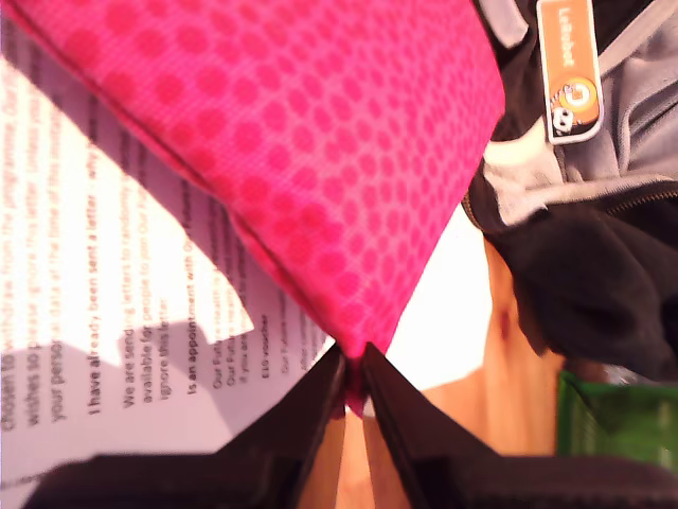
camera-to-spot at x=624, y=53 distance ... 32.6 cm
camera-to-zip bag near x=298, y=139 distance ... 11.4 cm
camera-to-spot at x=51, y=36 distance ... 9.4 cm
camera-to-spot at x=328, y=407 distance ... 9.5 cm
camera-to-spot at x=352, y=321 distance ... 11.9 cm
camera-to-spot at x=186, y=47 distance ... 10.0 cm
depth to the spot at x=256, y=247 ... 11.5 cm
